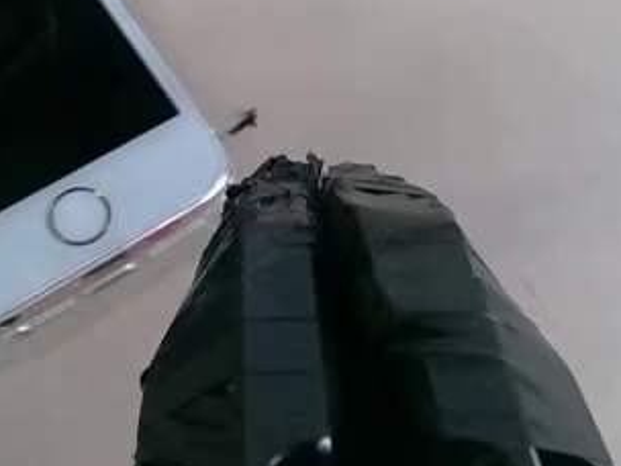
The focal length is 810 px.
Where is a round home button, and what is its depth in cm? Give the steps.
Pixel: (80, 211)
Edge pixels: (50, 216), (111, 216)
Apparent span = 111 - 50 = 61 px
Actual span ≈ 1.1 cm
Depth = focal length × actual span / apparent span = 810 × 1.1 / 61 = 14.6 cm
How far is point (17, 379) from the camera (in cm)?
13.4
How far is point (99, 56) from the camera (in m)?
0.157
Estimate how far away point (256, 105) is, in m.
0.158
